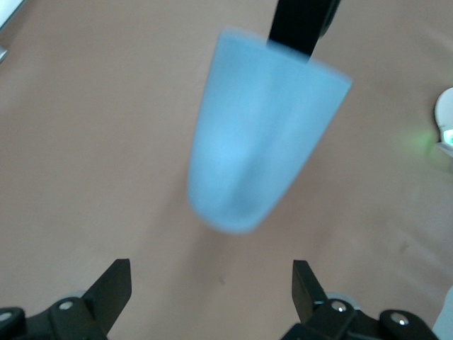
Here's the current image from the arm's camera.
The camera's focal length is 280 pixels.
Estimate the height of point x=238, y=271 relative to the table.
Its height is 0.0 centimeters.
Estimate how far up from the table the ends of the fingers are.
I'd estimate 44.4 centimeters.
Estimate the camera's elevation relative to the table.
The camera is at 61.1 centimeters.
